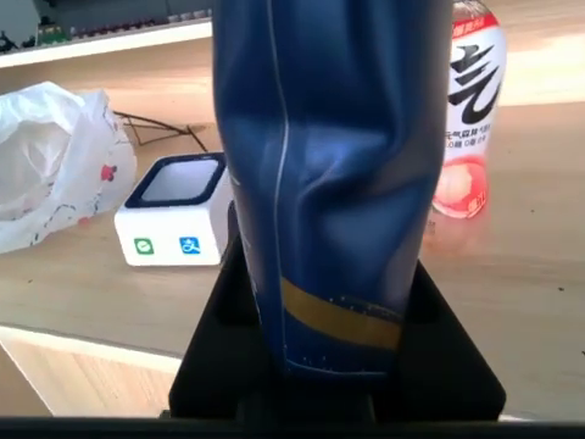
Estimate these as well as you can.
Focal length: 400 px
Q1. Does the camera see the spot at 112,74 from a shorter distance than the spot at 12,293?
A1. No.

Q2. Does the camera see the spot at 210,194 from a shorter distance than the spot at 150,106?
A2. Yes.

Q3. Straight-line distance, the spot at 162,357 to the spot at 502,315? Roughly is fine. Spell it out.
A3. Nine inches.

